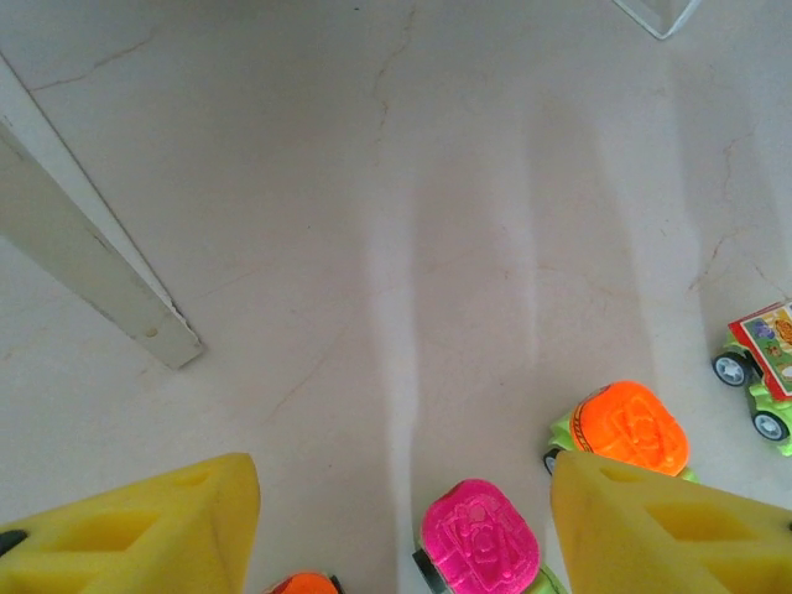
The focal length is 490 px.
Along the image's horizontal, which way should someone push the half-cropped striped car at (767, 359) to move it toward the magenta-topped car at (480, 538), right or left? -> Left
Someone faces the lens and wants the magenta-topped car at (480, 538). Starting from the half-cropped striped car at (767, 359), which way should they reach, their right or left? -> Right
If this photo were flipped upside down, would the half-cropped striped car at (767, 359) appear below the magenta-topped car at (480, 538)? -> Yes
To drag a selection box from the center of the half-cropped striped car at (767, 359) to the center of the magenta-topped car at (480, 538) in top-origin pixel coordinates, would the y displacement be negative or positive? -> Positive
